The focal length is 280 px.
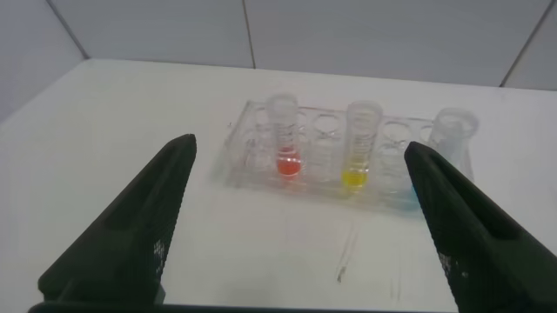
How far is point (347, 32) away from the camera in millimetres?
430

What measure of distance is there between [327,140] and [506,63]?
0.314 m

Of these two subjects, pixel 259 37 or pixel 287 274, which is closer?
pixel 287 274

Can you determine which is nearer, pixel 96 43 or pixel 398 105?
pixel 398 105

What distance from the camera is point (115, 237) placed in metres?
0.073

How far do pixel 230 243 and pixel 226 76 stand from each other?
0.324 meters

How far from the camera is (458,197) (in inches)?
3.45

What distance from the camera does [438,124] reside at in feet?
0.759

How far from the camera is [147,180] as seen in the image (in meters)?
0.090

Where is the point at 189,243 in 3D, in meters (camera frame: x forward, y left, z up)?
(0.312, 0.097, -0.092)

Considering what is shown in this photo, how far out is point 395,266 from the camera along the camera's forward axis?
0.275 meters

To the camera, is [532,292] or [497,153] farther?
[497,153]

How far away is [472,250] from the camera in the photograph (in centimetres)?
7.8

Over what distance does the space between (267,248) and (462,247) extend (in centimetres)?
23.7

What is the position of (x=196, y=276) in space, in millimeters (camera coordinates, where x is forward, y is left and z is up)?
(287, 82, -120)

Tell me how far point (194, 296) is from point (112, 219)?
0.233m

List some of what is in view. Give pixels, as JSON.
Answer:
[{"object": "clear rack", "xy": [326, 177]}]

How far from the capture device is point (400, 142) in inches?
11.97
